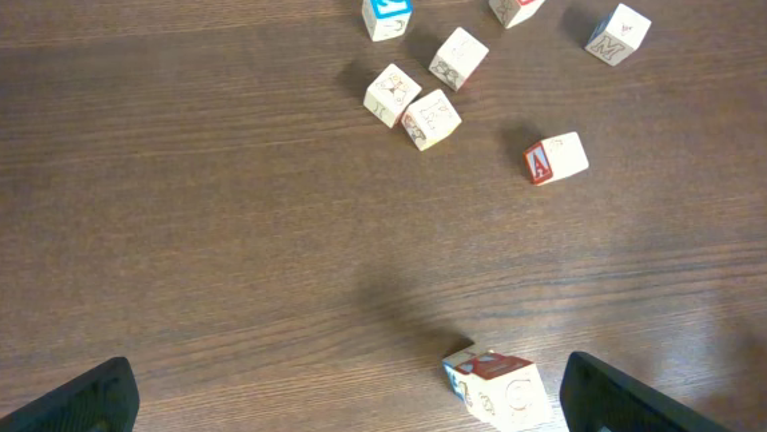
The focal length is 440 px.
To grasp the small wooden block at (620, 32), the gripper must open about 3.6 centimetres.
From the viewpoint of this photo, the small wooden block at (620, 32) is 35.2 centimetres away.
